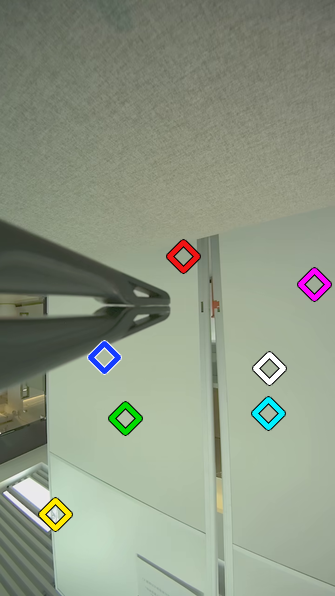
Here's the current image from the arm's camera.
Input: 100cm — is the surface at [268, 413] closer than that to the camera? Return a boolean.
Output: true
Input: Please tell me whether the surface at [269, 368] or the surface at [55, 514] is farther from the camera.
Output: the surface at [55, 514]
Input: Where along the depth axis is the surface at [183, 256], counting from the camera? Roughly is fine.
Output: 80cm
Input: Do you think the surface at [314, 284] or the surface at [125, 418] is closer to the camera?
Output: the surface at [314, 284]
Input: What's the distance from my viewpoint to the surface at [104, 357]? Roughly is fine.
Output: 99cm
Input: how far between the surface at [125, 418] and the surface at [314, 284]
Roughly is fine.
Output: 83cm
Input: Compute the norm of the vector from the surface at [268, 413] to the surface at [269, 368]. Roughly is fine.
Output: 13cm
